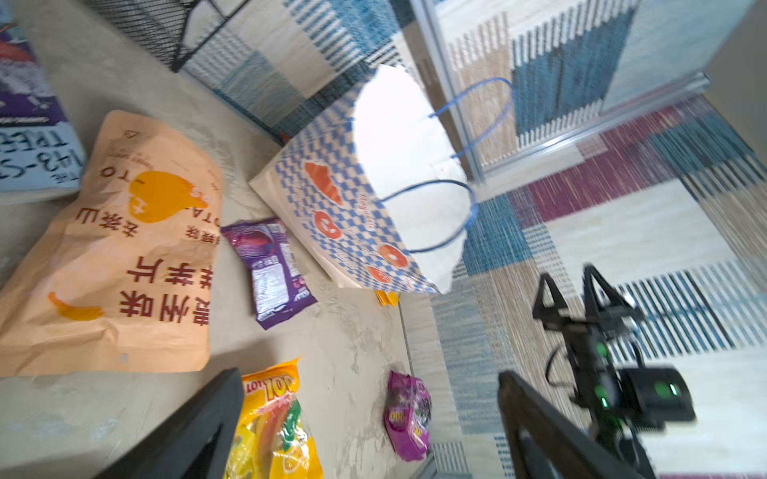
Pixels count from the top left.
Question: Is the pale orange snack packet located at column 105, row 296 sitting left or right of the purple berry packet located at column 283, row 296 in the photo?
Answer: Left.

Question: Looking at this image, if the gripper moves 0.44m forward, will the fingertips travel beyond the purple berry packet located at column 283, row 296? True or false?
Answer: True.

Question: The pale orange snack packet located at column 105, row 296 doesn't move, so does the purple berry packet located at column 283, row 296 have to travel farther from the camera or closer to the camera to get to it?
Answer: Closer.

